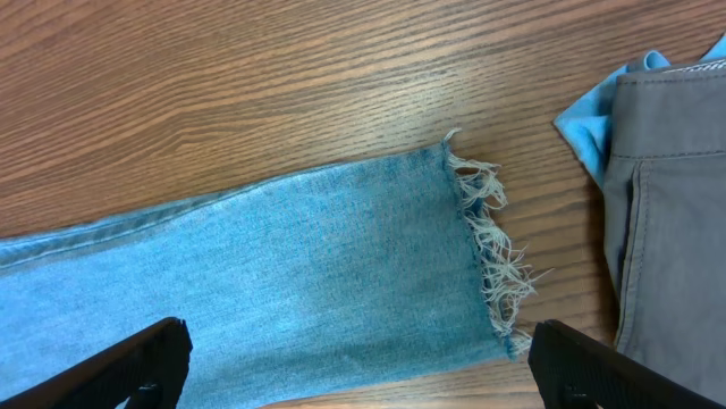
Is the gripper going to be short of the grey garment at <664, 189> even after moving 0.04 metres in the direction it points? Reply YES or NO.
YES.
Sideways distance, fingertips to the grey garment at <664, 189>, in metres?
Right: 0.137 metres.
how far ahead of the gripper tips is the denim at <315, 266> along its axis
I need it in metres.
0.132 metres.
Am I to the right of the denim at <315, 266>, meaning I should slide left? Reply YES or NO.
YES.
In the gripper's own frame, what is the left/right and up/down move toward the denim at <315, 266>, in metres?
Left: 0.030 metres, down: 0.068 metres.
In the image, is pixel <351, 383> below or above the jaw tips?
Below.
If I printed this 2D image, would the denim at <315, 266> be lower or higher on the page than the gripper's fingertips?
Higher.
